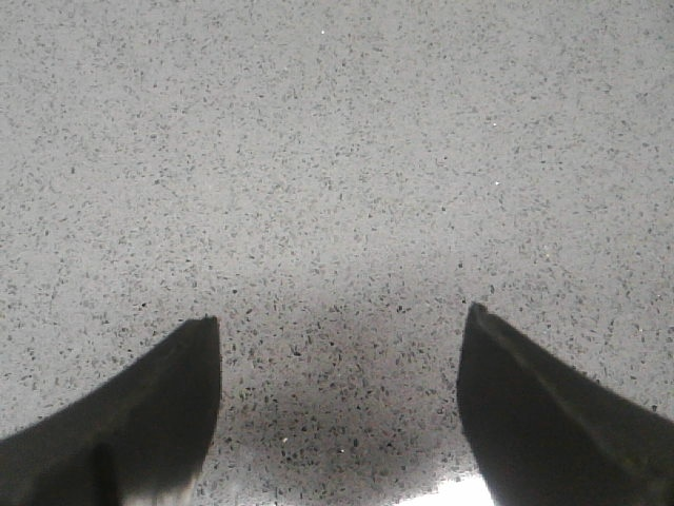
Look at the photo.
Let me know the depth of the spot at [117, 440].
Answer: Relative to the camera, the spot at [117, 440] sits at a depth of 7.2 cm.
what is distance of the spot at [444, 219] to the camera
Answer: In camera coordinates, the spot at [444, 219] has a depth of 28.5 cm.
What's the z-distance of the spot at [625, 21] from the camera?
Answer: The spot at [625, 21] appears at a camera distance of 33.4 cm.
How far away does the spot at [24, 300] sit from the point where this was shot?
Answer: In camera coordinates, the spot at [24, 300] has a depth of 26.8 cm.
